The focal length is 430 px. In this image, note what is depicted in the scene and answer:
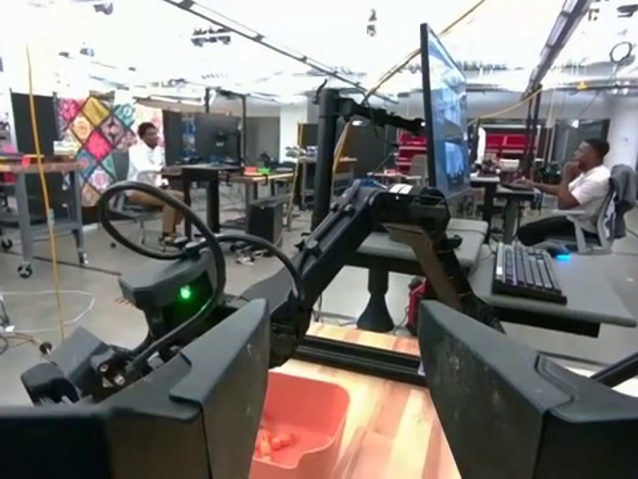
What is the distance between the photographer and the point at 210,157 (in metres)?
4.77

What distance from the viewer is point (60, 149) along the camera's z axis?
171.24 inches

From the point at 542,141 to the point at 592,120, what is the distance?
0.59 m

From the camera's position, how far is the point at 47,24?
195.67 inches

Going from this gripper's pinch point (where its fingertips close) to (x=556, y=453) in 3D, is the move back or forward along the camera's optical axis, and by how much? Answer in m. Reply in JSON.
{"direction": "back", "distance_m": 0.052}

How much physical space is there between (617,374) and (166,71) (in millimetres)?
6179

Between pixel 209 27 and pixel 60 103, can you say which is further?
pixel 209 27

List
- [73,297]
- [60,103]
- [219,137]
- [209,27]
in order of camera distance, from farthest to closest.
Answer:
[209,27], [60,103], [219,137], [73,297]

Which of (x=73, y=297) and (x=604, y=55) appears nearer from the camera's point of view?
(x=73, y=297)

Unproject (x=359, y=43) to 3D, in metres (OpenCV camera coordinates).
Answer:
(0.484, -2.375, 5.237)

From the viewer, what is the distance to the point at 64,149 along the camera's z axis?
14.279ft

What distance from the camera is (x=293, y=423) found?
59.9cm

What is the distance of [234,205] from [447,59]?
458.4 centimetres

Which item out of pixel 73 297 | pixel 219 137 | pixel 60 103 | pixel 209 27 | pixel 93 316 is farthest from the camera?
pixel 209 27

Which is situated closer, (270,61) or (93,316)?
(93,316)

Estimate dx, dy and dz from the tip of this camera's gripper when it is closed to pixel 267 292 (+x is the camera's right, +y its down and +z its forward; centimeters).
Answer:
(-5.9, 3.3, 32.2)

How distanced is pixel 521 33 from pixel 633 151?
1.95 metres

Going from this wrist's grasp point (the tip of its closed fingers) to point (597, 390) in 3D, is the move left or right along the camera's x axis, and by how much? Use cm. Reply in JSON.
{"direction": "right", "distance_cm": 3.4}

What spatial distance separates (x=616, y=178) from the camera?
3.30 m

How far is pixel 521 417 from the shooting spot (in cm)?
6.5

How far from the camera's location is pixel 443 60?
1.18 meters

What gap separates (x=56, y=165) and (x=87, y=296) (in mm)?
1439

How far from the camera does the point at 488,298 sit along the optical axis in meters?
0.99

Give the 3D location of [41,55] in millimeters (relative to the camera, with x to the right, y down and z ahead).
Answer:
(-3306, -2194, 5005)

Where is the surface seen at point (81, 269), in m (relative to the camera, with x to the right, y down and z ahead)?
(-2.234, 0.281, 3.962)

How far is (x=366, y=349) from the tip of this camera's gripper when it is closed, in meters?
0.74

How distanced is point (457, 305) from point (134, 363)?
0.46 meters
